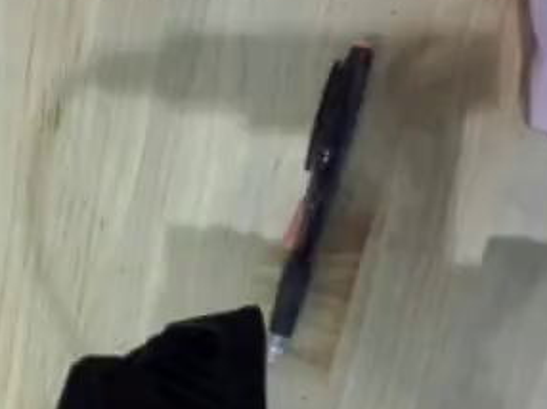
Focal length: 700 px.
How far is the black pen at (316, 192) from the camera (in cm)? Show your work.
True size ≈ 13.6 cm
Edges: (274, 350), (356, 45)
Size in pixels = √((356 - 274)² + (350 - 45)²) = 316 px
Depth = focal length · true size / size in pixels = 700 · 13.6 / 316 = 30.1 cm
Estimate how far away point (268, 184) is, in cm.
30.6
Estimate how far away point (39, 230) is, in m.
0.317
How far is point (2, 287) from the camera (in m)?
0.324
